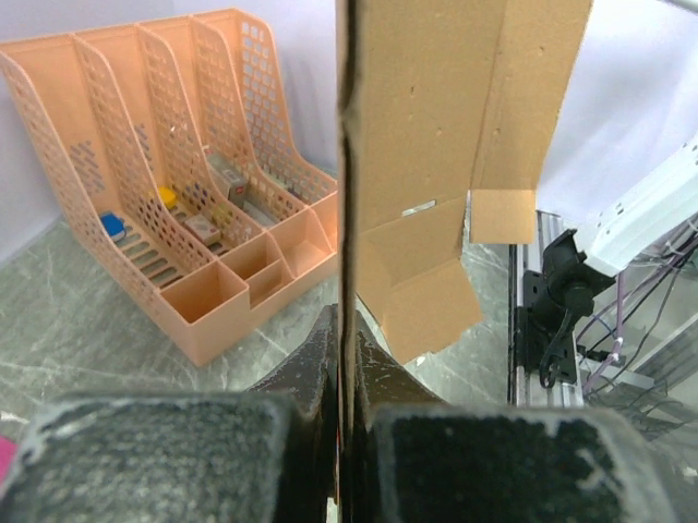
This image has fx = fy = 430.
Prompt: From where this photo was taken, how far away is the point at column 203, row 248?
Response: Approx. 0.540 meters

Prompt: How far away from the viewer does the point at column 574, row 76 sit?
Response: Approx. 0.668 meters

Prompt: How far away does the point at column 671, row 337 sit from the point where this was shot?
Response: Approx. 0.949 meters

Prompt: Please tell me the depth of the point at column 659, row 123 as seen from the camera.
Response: Approx. 0.683 meters

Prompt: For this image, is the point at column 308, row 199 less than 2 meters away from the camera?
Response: Yes

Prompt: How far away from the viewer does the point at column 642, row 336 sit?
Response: Approx. 0.952 meters

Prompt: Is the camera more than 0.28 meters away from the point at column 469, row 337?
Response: Yes

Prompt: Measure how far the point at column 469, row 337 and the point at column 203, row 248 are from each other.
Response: Approx. 0.383 meters

